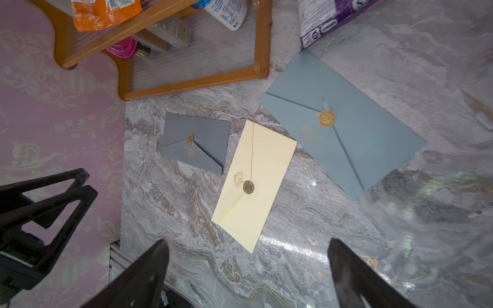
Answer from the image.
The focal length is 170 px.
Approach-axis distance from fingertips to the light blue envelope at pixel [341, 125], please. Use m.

approximately 0.19m

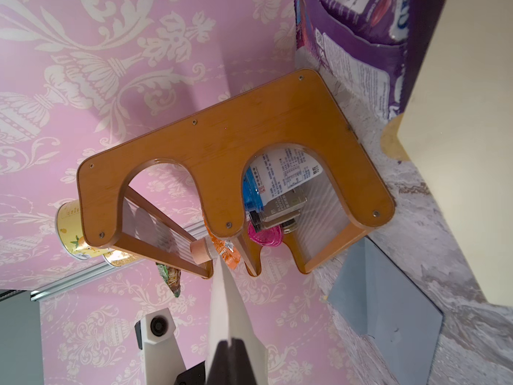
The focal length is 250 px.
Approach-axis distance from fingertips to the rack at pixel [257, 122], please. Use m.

approximately 0.23m

